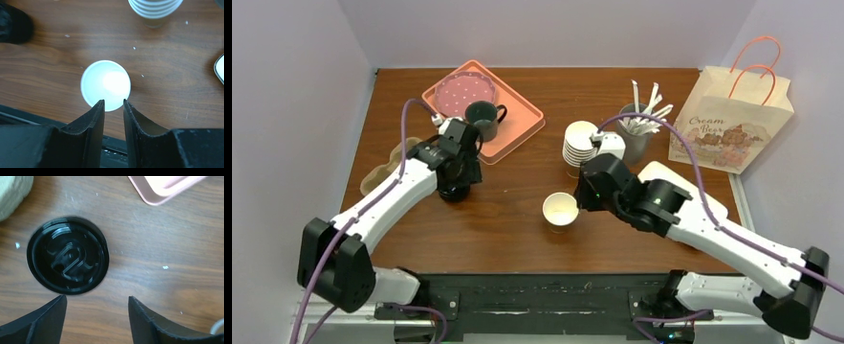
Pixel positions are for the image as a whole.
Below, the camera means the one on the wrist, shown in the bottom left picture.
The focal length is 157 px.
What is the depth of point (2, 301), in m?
0.26
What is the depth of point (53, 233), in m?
0.17
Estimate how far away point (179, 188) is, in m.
0.18
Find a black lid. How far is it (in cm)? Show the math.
Pixel: (68, 260)
Endpoints: (27, 263), (107, 249)
Apparent size = sqrt((107 - 27)^2 + (263 - 249)^2) = 81 px
Actual size: about 9.1 cm
Distance = focal length * actual size / apparent size = 157 * 9.1 / 81 = 17.6 cm
